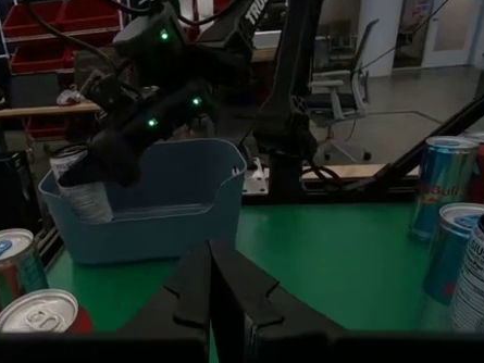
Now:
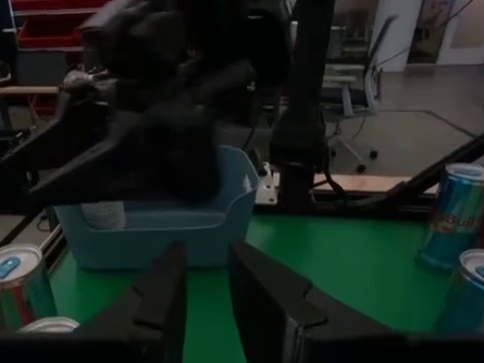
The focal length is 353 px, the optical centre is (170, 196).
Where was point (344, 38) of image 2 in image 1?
[330, 47]
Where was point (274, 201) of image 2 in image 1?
[265, 191]
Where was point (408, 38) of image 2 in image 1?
[391, 41]
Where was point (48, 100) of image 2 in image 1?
[43, 122]
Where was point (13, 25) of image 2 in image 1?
[5, 51]
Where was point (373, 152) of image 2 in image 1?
[367, 154]
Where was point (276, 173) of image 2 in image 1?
[267, 167]
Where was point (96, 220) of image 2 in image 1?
[88, 213]
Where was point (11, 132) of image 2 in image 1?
[7, 153]
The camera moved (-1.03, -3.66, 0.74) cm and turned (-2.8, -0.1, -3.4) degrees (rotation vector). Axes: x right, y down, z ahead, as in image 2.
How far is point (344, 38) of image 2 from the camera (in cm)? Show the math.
Match in image 1: (330, 47)
Lens distortion: small
With the camera's turn undone = (330, 47) rotated by (2.8, 0.1, 3.4) degrees = (343, 36)
Shift in y = 36 - 38 = -2 px, too small to triangulate
Depth by eye ~ 433.4 cm
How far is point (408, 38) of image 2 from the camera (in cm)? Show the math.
Match in image 1: (391, 41)
Lens distortion: small
With the camera's turn undone = (391, 41) rotated by (2.8, 0.1, 3.4) degrees = (406, 34)
Shift in y = 34 - 38 = -4 px, too small to triangulate
Depth by eye ~ 466.9 cm
